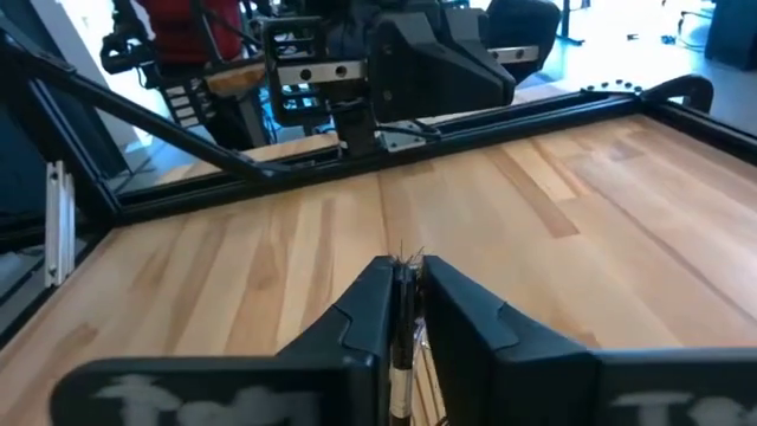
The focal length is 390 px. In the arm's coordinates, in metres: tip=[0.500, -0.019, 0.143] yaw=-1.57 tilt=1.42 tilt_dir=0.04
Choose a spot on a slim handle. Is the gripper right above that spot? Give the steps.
Slim handle: at (409, 295)
Where the gripper would land: below the picture
Error right in the picture ≈ -0.001 m
Error up in the picture ≈ -0.012 m, ignoring height (the point only appears above the landing spot because of the viewpoint)
Picture right, in the arm's axes = (cos(yaw), sin(yaw)) = (cos(-1.57), sin(-1.57)) = (0.001, -1.000)
Picture up, in the arm's axes = (-sin(yaw), cos(yaw)) = (1.000, 0.001)
Move = error right · picture right + error up · picture up = -0.001 · (0.001, -1.000) + (-0.012) · (1.000, 0.001) = (-0.012, 0.001) m
New position = tip + move = (0.500, -0.019) + (-0.012, 0.001) = (0.488, -0.018) m
Distance to move = √((-0.012)² + 0.001²) = 0.012 m
Lined up (within 0.02 m)? 0.012 < 0.02, so yes
